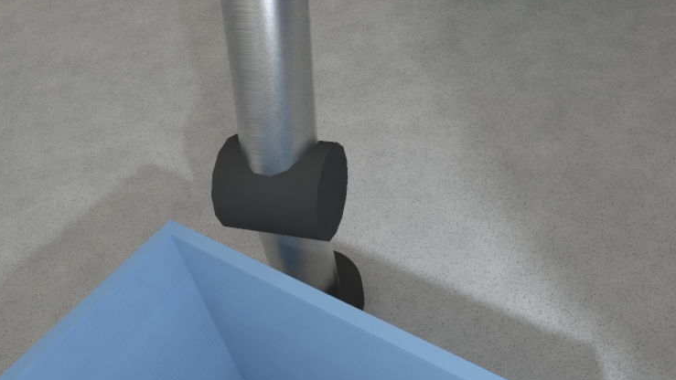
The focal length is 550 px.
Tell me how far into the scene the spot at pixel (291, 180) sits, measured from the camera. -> 42.5 centimeters, roughly.
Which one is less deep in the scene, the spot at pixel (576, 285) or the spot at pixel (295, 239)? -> The spot at pixel (295, 239) sits closer.
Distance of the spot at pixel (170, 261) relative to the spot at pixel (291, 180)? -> I get 10.8 centimeters.
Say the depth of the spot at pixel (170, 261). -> Depth: 39.8 centimeters.
